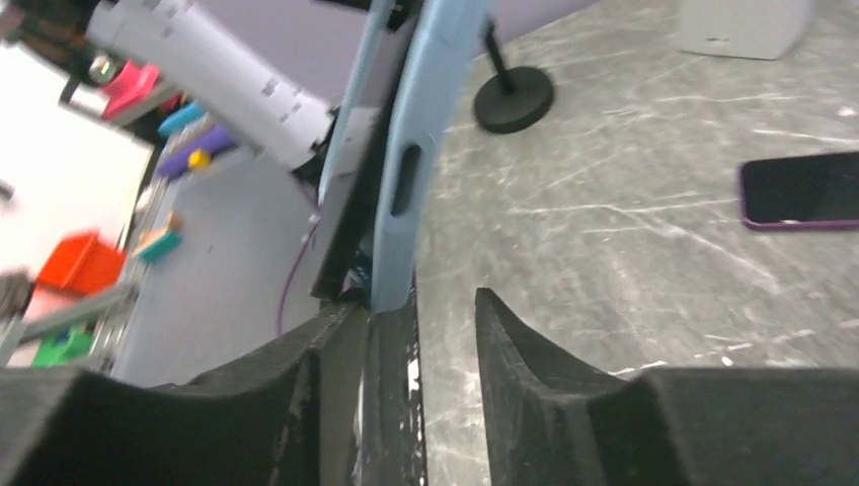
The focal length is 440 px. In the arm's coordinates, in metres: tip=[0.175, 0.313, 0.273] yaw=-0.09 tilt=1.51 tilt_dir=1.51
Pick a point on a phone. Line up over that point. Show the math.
Phone: at (797, 189)
Spot straight below the gripper: (420, 296)
Error right in the picture ≈ 0.220 m
Error up in the picture ≈ 0.177 m
Picture right, in the arm's axes = (cos(yaw), sin(yaw)) = (cos(-0.09), sin(-0.09)) = (0.996, -0.090)
Picture up, in the arm's axes = (-sin(yaw), cos(yaw)) = (0.090, 0.996)
Move = error right × picture right + error up × picture up = 0.220 × (0.996, -0.090) + 0.177 × (0.090, 0.996) = (0.235, 0.156) m
Goal = tip + move = (0.175, 0.313) + (0.235, 0.156) = (0.410, 0.469) m
Length of the move = √(0.235² + 0.156²) = 0.282 m
Already lined up (within 0.02 m)? 0.282 ≥ 0.02, so no
